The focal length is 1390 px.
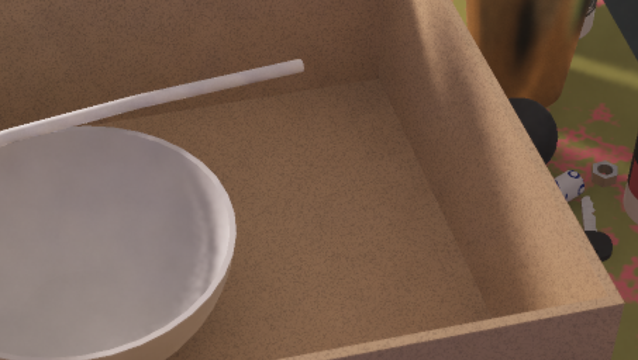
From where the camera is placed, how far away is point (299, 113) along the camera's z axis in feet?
2.612

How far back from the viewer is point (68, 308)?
678mm

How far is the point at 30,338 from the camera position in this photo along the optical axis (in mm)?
663

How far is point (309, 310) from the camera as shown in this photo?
0.684 meters

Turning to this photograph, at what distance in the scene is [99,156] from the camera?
2.292ft

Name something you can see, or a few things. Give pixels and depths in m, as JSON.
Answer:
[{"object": "key", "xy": [593, 234], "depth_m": 0.725}, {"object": "bowl", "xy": [69, 256], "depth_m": 0.701}]

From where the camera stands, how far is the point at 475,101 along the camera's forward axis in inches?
25.68

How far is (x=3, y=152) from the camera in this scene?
2.242 ft

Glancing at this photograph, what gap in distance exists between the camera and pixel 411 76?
750 millimetres
